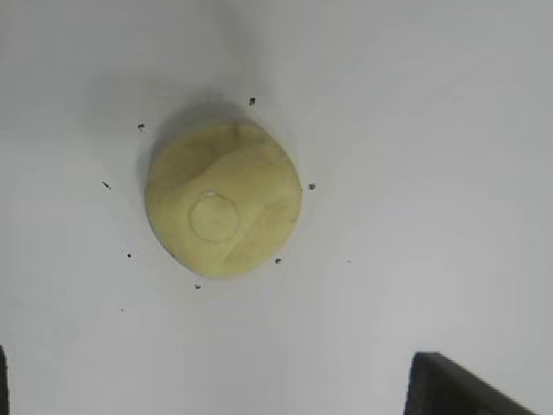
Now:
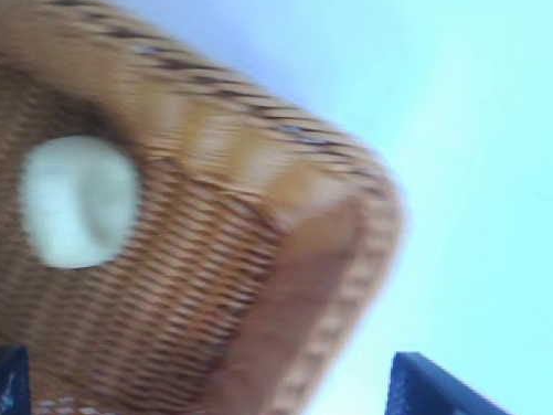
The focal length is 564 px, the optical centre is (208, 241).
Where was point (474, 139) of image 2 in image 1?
out of view
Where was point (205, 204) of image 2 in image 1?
out of view
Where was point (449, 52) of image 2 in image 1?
out of view
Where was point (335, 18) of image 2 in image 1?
out of view
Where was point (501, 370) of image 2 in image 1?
out of view
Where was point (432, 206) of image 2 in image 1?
out of view
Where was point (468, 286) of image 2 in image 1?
out of view
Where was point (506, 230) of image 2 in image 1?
out of view
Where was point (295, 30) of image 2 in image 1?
out of view
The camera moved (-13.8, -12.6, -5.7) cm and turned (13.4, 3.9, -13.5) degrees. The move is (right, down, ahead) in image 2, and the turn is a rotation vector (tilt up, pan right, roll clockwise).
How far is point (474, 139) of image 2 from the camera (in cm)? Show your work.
Match in image 1: out of view, so can't triangulate
Depth ≈ 30.1 cm
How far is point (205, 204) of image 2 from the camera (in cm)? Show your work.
Match in image 1: out of view, so can't triangulate
Depth ≈ 29.8 cm
